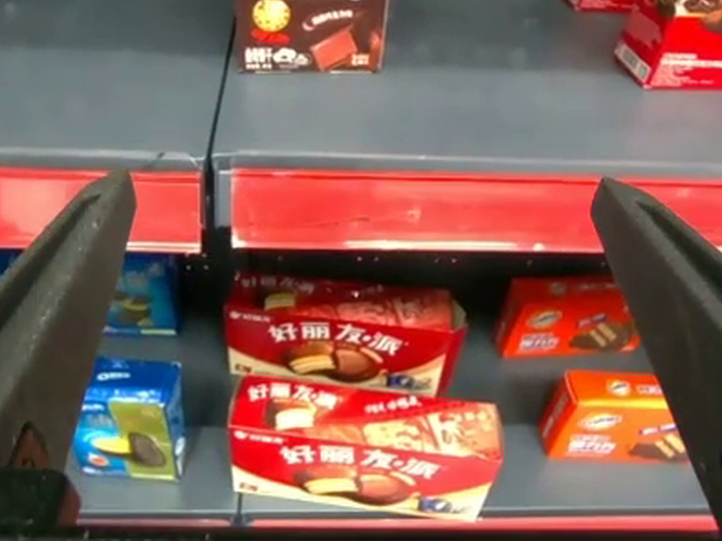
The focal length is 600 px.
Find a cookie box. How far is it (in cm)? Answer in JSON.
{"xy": [391, 452], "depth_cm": 49.1}
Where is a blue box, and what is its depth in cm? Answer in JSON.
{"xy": [131, 431], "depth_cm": 51.4}
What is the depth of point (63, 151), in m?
0.284
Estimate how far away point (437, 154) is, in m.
0.297
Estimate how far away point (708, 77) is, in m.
0.373
